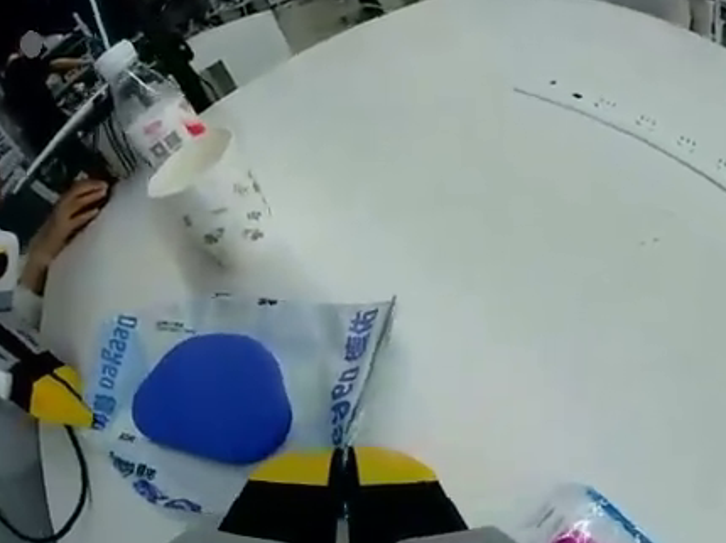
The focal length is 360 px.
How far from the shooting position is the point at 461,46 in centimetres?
39.0

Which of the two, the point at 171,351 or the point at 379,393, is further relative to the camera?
the point at 171,351

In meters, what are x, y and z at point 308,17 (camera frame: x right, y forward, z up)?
(-0.644, 3.722, 3.311)

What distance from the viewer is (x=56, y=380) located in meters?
0.162

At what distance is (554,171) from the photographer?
0.212 meters

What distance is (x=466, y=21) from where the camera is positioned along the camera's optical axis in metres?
0.465

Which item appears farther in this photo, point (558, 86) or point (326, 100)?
point (326, 100)

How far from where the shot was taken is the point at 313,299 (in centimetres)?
20.4

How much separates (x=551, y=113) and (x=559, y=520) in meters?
0.288

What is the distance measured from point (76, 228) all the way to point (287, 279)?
44.4 cm

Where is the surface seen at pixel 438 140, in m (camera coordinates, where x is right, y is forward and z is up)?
(0.060, 0.264, 0.103)

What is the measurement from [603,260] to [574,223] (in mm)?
30

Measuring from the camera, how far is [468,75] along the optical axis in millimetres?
329

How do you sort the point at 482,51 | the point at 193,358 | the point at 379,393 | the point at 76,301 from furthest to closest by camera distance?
the point at 482,51
the point at 76,301
the point at 193,358
the point at 379,393

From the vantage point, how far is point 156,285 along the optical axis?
0.263 meters

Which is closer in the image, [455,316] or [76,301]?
[455,316]

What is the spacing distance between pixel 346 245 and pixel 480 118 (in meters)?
0.165

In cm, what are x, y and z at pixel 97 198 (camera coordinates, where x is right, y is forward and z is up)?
(-39.9, 42.2, 11.9)

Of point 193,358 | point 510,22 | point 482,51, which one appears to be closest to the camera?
point 193,358

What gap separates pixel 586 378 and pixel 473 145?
184mm

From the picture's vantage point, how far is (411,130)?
284 millimetres

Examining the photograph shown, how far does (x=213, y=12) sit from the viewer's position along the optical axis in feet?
11.475

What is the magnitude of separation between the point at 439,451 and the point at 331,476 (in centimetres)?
6.9
